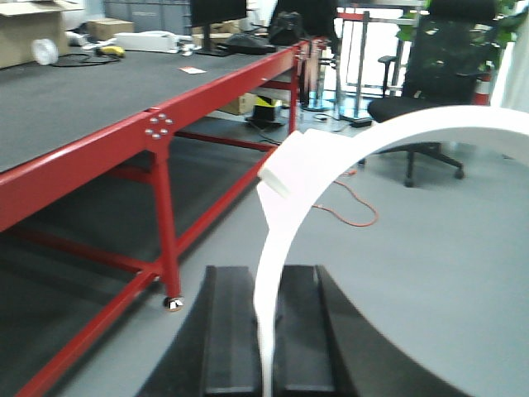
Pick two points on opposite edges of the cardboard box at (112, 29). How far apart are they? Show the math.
Physical size: about 25.3 cm
Edge pixels: (88, 29), (133, 29)
Apparent size = 133 - 88 = 45 px
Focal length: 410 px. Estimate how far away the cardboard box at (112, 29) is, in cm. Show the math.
Distance from the camera = focal length * physical size / apparent size = 410 * 25.3 / 45 = 230.5 cm
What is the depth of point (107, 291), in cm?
164.5
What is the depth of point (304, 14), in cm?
258.1
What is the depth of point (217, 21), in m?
2.03
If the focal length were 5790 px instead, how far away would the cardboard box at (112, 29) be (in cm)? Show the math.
Distance from the camera = focal length * physical size / apparent size = 5790 * 25.3 / 45 = 3255.3 cm
